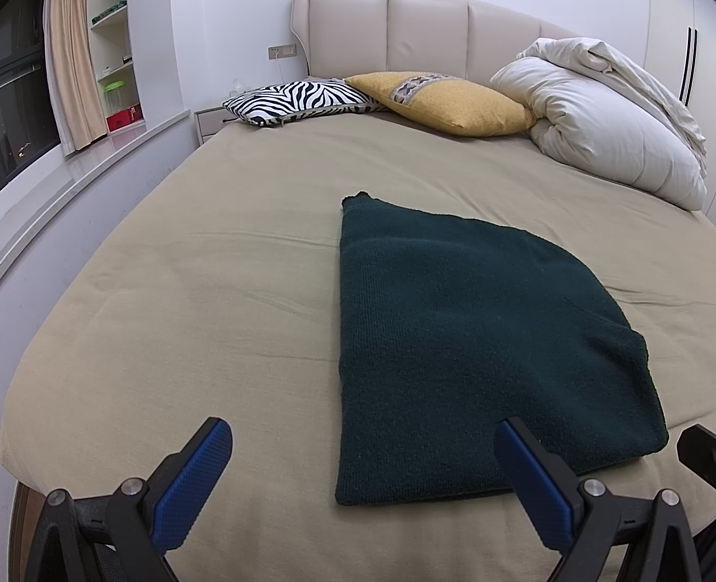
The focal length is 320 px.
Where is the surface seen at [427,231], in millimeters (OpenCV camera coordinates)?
(72, -63, 323)

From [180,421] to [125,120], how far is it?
8.068 ft

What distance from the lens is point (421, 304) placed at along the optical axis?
0.805 ft

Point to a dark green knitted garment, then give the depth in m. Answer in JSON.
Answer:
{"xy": [465, 340], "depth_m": 0.218}

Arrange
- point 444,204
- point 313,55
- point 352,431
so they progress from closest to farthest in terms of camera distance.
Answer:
point 352,431, point 444,204, point 313,55

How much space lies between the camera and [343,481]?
15.2 centimetres

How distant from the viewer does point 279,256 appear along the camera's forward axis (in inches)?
11.88

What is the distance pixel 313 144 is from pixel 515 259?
43.6 centimetres

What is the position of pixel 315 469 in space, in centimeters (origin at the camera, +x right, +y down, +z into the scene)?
(-2.5, 10.2, 16.2)

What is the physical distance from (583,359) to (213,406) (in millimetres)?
282

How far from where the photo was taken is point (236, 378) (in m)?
0.205

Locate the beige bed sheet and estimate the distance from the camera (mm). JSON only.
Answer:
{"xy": [205, 288], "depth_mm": 271}

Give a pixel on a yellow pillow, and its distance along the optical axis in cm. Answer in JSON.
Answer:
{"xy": [444, 102], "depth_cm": 60.9}

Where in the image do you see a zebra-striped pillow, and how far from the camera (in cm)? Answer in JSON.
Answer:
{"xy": [299, 100], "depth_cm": 69.2}

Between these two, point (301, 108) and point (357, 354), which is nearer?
point (357, 354)

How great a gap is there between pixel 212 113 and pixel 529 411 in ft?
6.715

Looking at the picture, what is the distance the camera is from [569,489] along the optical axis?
6.0 centimetres

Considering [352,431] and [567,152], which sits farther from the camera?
[567,152]

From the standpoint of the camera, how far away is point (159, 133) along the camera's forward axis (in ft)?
4.241

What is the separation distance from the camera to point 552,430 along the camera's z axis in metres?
0.165

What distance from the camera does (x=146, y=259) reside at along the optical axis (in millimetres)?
311

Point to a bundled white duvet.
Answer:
(606, 122)
